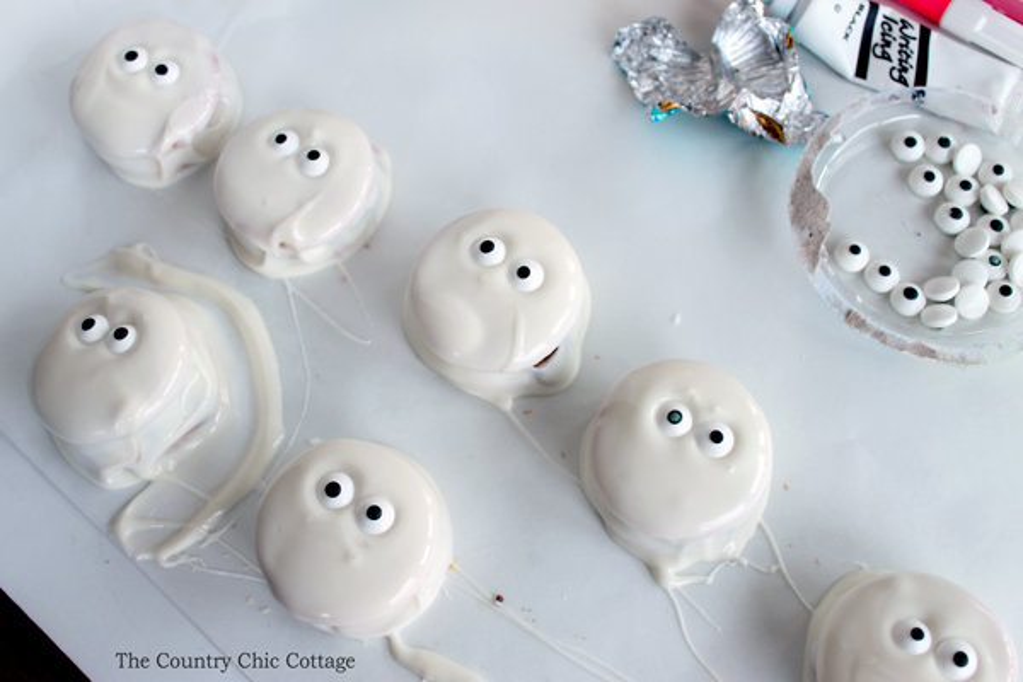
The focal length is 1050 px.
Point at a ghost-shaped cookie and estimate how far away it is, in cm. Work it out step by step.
Position in the image: (677, 466)
Edge pixels: (674, 360), (679, 582)
Span in pixels = √((679 − 674)² + (582 − 360)²) = 222 px
Real span ≈ 5.7 cm
Depth = focal length × real span ÷ span in pixels = 1050 × 5.7 ÷ 222 = 27.0 cm
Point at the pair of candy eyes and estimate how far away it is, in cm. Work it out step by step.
Position in the image: (705, 432)
Edge pixels: (658, 413), (734, 447)
Span in pixels = √((734 − 658)² + (447 − 413)²) = 83 px
Real span ≈ 2.1 cm
Depth = focal length × real span ÷ span in pixels = 1050 × 2.1 ÷ 83 = 26.6 cm
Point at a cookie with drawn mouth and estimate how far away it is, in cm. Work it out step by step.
Position in the image: (498, 306)
Edge pixels: (468, 215), (531, 394)
Span in pixels = √((531 − 468)² + (394 − 215)²) = 190 px
Real span ≈ 5.1 cm
Depth = focal length × real span ÷ span in pixels = 1050 × 5.1 ÷ 190 = 28.2 cm
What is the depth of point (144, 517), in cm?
29.6
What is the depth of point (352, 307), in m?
0.313
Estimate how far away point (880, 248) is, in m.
0.311
